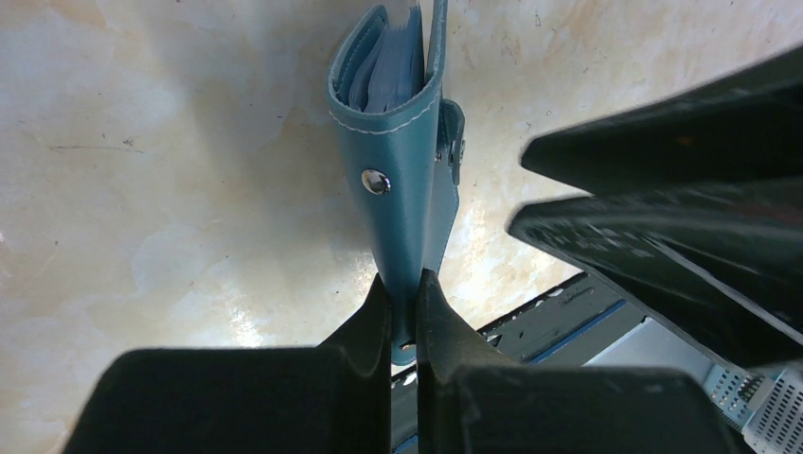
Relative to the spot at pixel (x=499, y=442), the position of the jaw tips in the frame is higher.
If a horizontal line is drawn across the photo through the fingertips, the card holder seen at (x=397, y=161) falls above it.
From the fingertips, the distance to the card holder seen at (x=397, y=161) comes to 7.3 cm.
